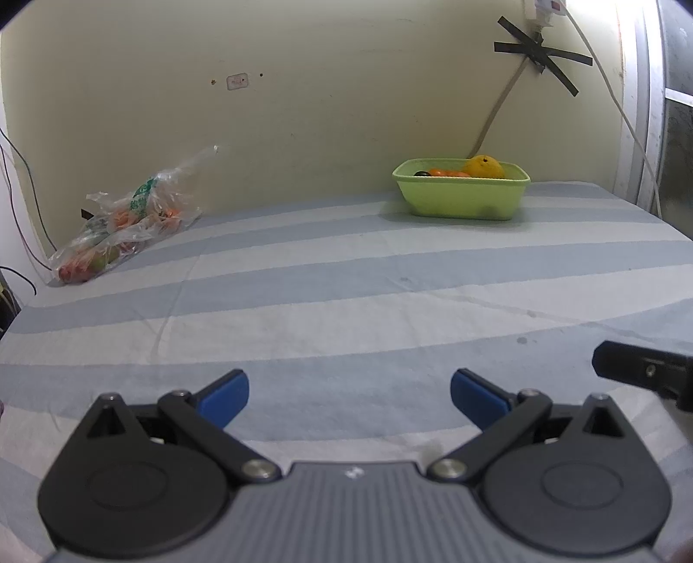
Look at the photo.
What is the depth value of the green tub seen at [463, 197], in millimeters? 350 millimeters.
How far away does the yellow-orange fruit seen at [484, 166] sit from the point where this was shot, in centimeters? 40.5 centimeters.
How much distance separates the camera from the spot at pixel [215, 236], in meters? 0.418 meters.
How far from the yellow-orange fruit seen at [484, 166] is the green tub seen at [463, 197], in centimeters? 10.6 centimeters.
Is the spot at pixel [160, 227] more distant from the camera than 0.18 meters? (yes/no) Yes.
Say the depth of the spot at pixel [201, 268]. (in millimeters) 337 millimeters.
